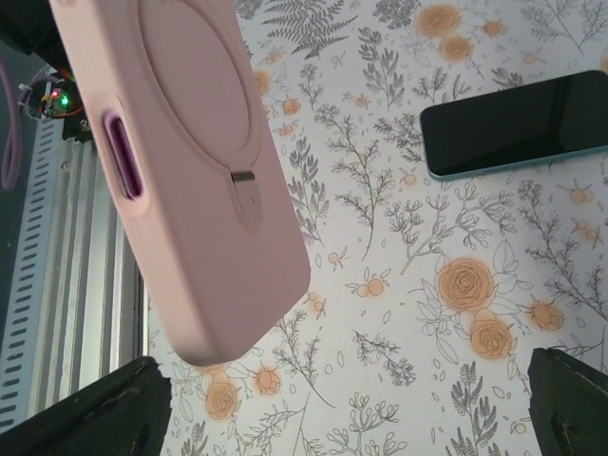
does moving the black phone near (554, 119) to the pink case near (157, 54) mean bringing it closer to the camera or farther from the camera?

Closer

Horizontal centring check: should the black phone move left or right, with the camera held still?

Left

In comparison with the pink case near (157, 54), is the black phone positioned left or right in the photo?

Right

